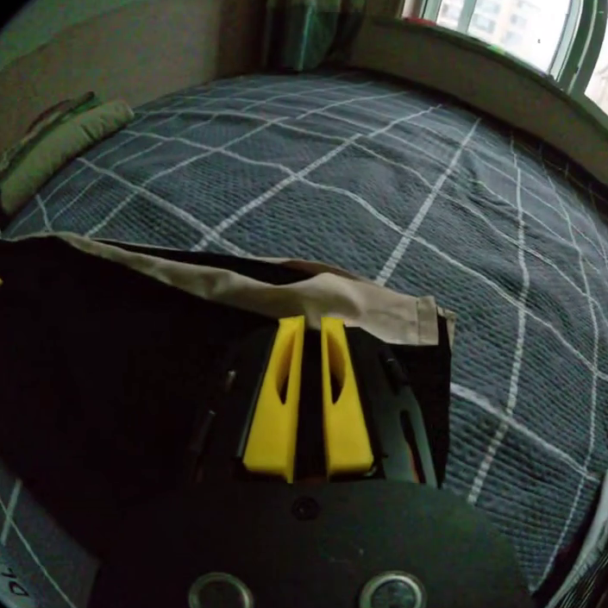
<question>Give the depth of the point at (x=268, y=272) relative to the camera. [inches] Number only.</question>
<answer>10.9</answer>
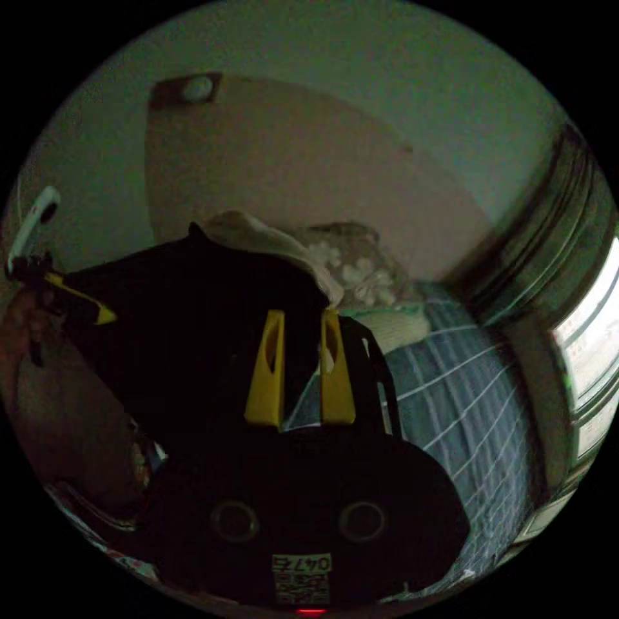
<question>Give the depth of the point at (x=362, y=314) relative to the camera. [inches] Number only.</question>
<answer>21.2</answer>
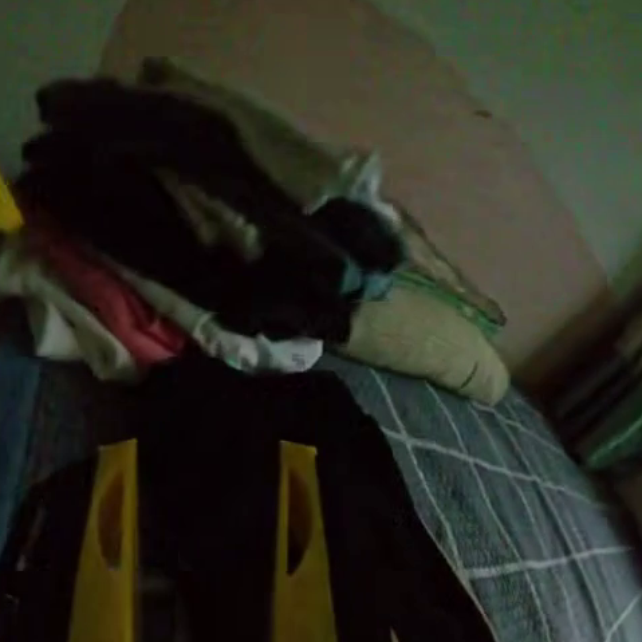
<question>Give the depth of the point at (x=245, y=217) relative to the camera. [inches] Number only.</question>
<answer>12.8</answer>
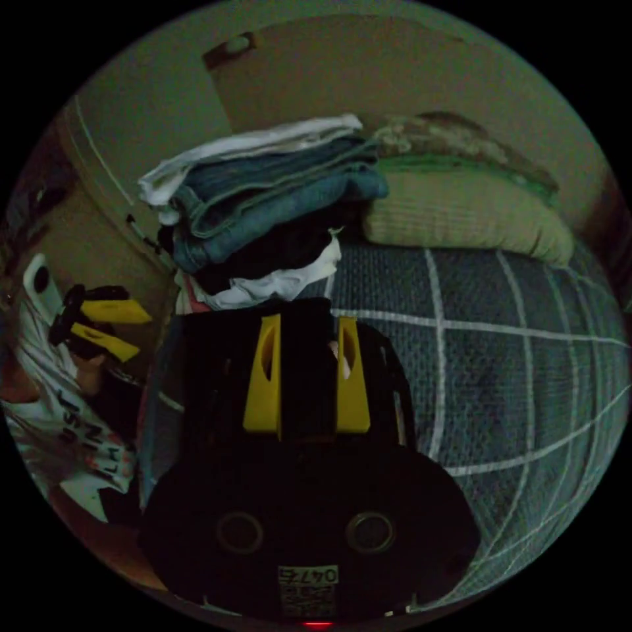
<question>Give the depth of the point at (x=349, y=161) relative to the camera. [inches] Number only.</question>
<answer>6.6</answer>
